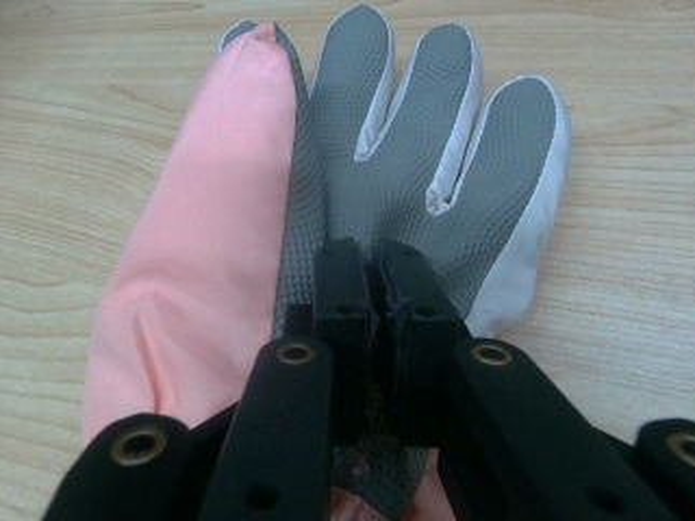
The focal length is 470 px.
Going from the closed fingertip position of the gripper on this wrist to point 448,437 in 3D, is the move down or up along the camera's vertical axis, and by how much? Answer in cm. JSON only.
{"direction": "down", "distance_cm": 2.1}

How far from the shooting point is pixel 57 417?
5.35 inches

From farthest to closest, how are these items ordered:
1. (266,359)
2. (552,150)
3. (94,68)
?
(94,68)
(552,150)
(266,359)

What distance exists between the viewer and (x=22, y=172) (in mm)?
190

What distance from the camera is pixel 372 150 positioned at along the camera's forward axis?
0.132 metres

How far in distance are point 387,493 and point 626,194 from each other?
11.6 centimetres

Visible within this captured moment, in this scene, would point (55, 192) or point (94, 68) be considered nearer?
point (55, 192)

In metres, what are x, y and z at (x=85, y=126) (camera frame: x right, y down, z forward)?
(-0.114, -0.058, 0.197)

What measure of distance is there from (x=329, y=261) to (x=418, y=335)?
0.090 feet

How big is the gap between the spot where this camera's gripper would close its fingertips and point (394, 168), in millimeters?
35

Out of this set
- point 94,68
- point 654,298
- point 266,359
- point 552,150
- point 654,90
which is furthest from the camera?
point 94,68

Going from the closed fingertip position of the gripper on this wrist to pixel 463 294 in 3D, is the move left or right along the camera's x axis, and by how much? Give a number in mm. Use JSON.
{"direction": "right", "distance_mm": 22}

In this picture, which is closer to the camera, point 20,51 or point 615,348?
point 615,348

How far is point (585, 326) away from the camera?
0.129 meters

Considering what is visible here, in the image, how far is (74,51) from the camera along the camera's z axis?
227 millimetres

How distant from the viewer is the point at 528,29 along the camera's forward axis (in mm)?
186

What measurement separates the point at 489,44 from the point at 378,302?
0.466ft

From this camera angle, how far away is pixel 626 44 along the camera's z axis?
0.176 meters

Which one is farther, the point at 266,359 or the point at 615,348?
the point at 615,348

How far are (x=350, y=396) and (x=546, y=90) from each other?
0.296ft

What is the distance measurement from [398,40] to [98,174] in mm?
133

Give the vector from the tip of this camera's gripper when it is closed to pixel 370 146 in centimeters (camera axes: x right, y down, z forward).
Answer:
(0.4, -3.9, 2.1)

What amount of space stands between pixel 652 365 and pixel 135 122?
20.0 cm

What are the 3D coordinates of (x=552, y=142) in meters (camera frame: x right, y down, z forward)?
(0.046, -0.027, 0.108)

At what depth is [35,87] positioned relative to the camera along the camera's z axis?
0.216 metres

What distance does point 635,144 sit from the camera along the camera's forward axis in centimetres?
15.4

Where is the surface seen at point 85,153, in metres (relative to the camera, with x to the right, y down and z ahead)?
(-0.109, -0.045, 0.190)
